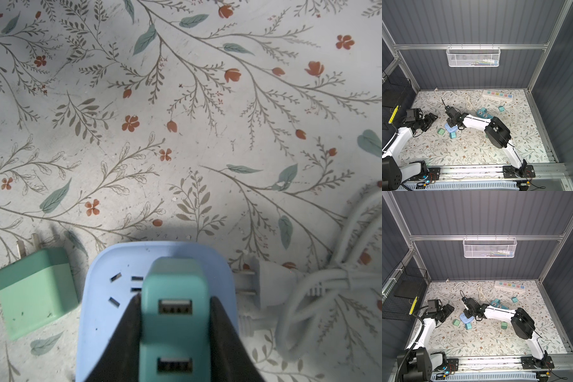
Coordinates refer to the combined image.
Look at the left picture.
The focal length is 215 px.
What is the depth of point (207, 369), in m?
0.075
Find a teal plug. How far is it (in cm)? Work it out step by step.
Pixel: (172, 298)
Opposite edges: (141, 319), (209, 319)
Size in the image = 209 - 141 = 68 px
True size ≈ 2.5 cm
Depth = focal length × true size / size in the image = 215 × 2.5 / 68 = 7.9 cm
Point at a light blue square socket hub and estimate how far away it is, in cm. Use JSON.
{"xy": [106, 314], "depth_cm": 13.3}
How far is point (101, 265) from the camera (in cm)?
14.0
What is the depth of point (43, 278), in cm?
14.6
